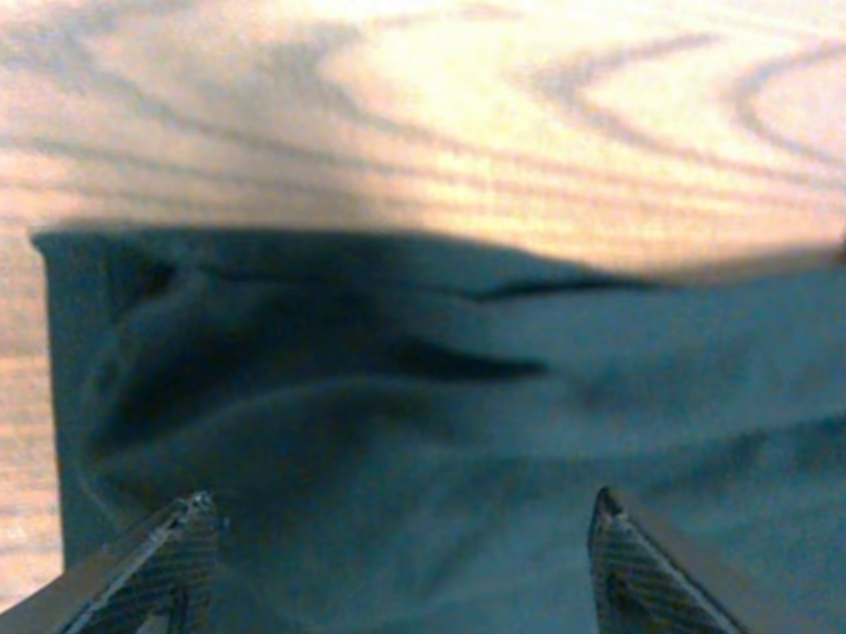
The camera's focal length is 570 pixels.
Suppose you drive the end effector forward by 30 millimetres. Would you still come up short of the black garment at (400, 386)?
yes
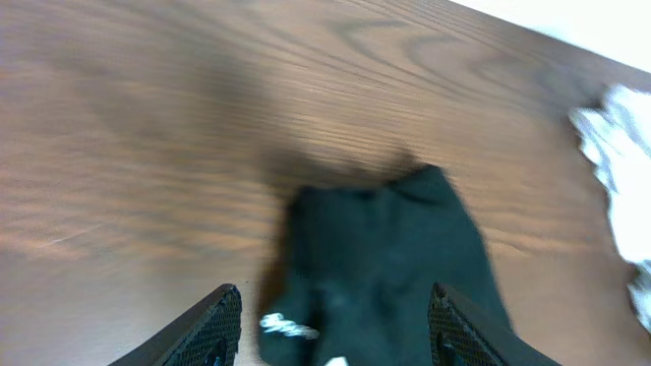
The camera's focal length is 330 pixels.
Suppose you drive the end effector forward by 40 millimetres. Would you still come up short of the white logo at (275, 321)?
yes
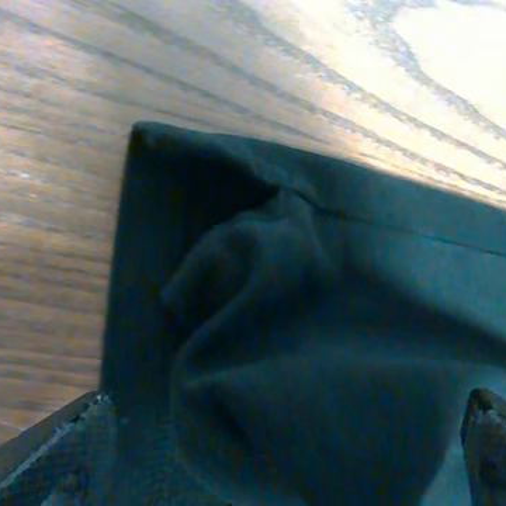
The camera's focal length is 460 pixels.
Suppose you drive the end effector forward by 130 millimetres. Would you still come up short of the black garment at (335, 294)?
no
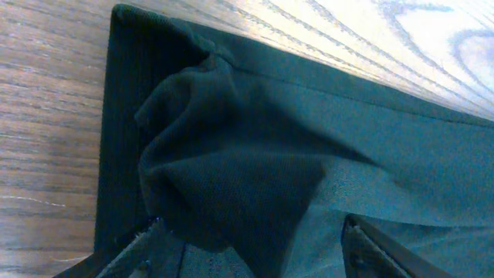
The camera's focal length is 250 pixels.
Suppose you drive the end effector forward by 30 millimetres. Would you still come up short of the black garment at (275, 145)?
yes
